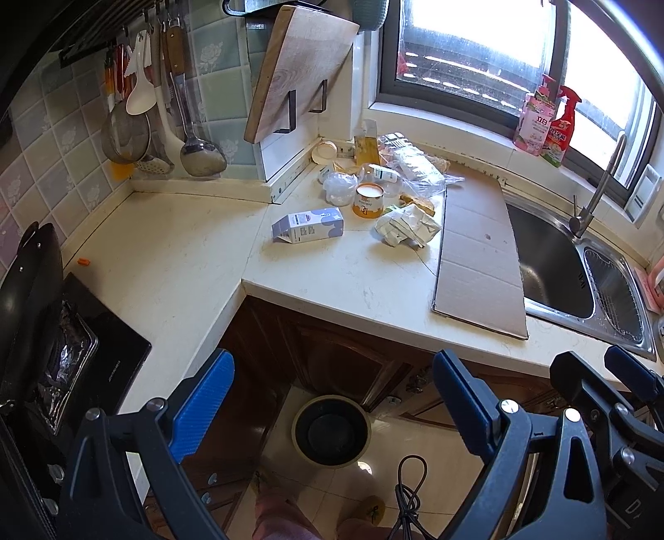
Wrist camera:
What's the distance between the surface at (294,122) and the surface at (143,413)? Give it in inches. -> 17.3
Could you estimate how much farther the surface at (206,155) is from the camera than the surface at (344,307)? Give it in inches. -> 2.9
the camera and the surface at (196,475) more than 8 inches apart? -> Yes.
